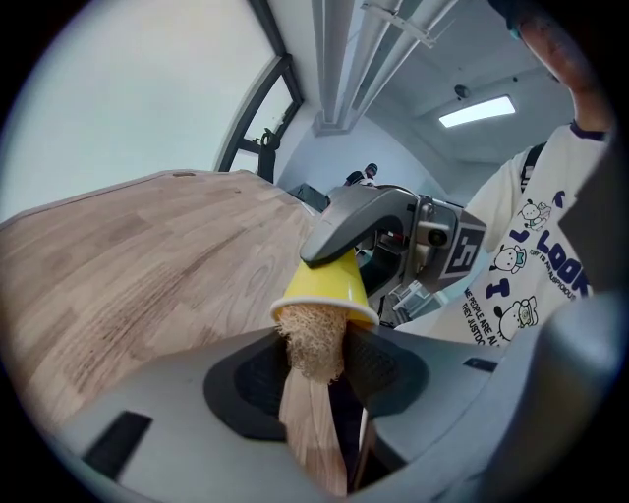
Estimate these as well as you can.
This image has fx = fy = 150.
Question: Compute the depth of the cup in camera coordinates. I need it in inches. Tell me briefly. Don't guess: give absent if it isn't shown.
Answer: 3.5 inches from the camera.

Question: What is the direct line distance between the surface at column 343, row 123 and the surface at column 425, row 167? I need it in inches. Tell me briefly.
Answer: My estimate is 76.1 inches.

